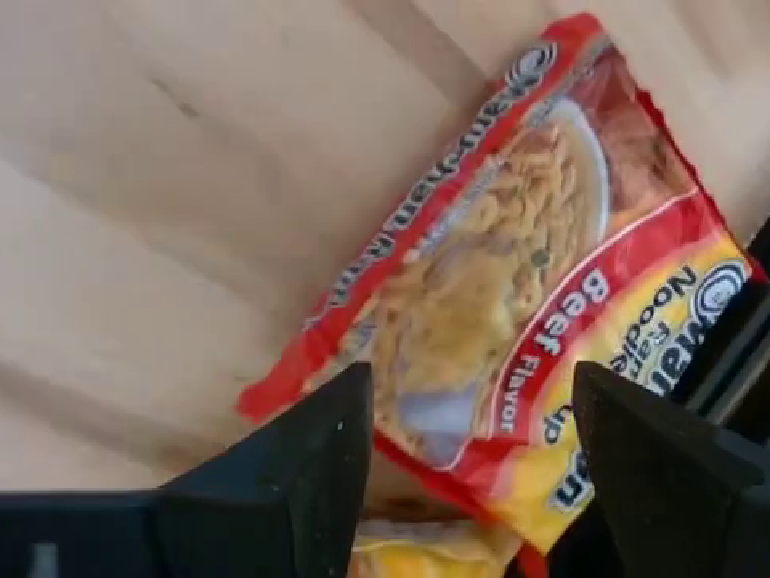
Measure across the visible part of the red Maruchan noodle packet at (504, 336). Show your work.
Physical size ≈ 11.2 cm
Endpoints: (401, 464), (668, 137)
Size in the image = sqrt((668 - 401)^2 + (464 - 137)^2) = 422 px
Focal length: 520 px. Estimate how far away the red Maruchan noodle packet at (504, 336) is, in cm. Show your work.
Distance from the camera = focal length * physical size / size in the image = 520 * 11.2 / 422 = 13.8 cm
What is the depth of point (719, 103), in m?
0.18
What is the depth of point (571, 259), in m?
0.13
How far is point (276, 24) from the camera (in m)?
0.13
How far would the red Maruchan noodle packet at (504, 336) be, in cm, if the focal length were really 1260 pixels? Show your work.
Distance from the camera = focal length * physical size / size in the image = 1260 * 11.2 / 422 = 33.4 cm
